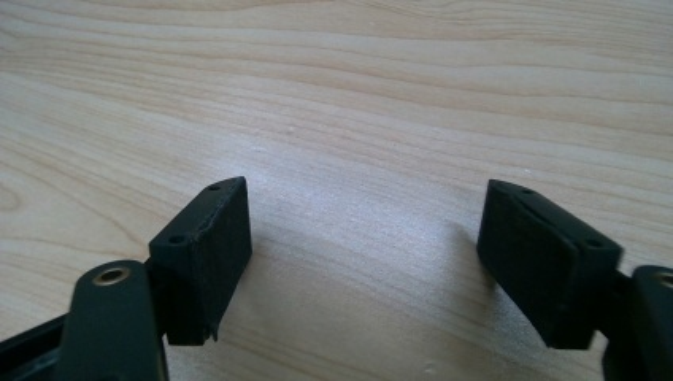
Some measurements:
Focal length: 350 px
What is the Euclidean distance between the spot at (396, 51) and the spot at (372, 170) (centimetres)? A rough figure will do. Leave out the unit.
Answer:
6
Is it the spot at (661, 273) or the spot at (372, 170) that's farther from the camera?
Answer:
spot at (372, 170)
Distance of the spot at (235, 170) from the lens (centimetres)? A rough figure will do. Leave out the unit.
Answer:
12
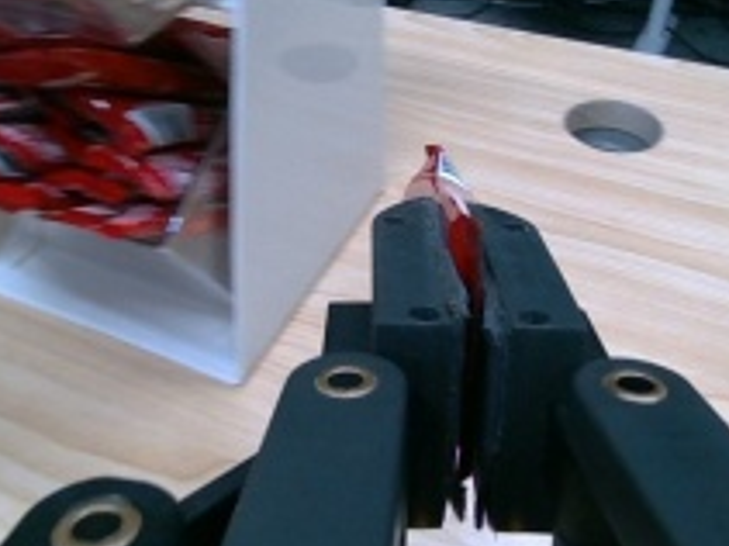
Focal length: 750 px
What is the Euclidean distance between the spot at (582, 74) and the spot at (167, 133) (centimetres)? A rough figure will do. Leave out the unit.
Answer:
28
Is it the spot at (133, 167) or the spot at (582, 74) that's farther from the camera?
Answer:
spot at (582, 74)
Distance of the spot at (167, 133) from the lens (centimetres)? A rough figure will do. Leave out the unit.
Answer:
22
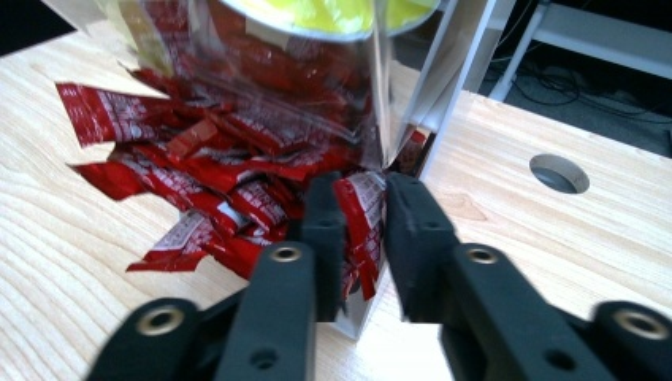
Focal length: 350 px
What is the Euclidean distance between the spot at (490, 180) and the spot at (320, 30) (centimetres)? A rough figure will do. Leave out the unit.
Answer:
27
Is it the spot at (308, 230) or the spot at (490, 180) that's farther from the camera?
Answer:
spot at (490, 180)
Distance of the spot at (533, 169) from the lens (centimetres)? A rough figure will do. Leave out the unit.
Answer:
32
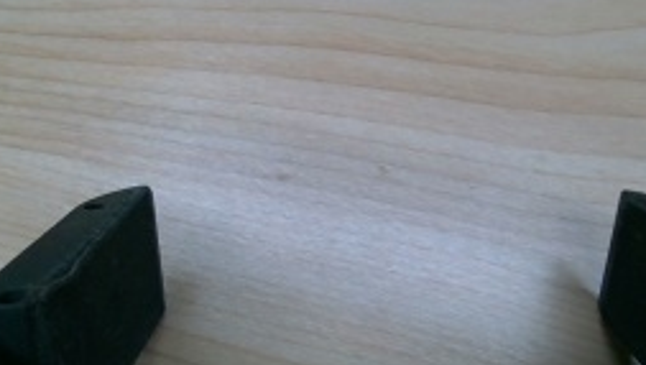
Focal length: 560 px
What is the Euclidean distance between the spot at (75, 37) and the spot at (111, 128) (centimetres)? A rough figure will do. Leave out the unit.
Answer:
3
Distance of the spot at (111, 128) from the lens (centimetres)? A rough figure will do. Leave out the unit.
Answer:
12
